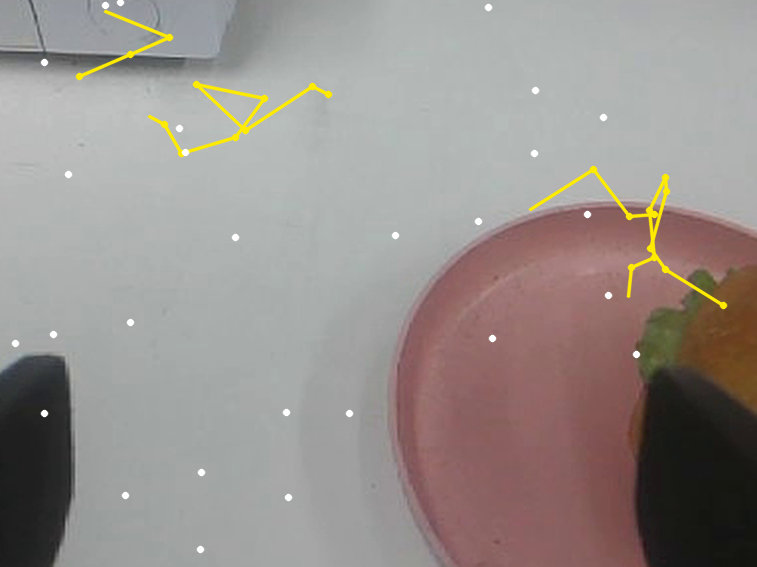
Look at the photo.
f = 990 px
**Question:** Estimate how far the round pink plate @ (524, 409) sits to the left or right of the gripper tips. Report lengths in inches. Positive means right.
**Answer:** 2.6

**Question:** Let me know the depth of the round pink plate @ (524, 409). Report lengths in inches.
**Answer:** 15.0

